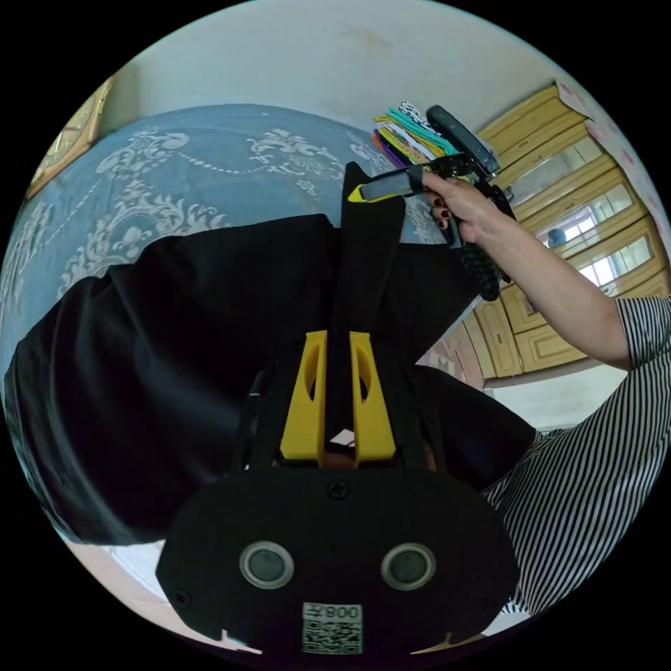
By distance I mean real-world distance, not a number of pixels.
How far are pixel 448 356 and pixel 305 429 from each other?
153.0 cm

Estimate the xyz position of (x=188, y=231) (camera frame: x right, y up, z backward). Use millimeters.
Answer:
(-211, 155, -199)

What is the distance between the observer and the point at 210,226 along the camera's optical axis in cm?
21.7

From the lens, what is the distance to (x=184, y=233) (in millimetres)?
196

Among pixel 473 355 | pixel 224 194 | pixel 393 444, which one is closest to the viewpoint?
pixel 393 444

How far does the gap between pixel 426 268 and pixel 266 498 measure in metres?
0.48

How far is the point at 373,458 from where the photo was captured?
0.06 meters

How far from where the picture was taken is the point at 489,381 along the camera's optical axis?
1.61m

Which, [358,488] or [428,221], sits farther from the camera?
[428,221]

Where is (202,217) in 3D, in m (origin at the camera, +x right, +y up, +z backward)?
(-0.201, 0.182, -0.211)

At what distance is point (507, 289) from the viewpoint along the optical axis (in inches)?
46.51

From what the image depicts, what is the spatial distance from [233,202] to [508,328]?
1930 mm

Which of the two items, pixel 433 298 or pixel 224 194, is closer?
pixel 224 194

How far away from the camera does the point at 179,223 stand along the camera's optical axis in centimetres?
19.2

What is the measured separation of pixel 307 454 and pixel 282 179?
1.451 feet

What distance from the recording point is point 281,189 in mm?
291

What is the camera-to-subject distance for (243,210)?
24.6 centimetres

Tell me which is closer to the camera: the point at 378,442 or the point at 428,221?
the point at 378,442

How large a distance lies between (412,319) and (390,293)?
6.1 centimetres

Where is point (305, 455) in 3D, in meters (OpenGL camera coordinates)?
(-0.012, -0.040, -0.061)

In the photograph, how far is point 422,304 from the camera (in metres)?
0.36

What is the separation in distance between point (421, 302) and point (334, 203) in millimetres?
266

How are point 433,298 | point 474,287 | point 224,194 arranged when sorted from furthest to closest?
1. point 474,287
2. point 433,298
3. point 224,194
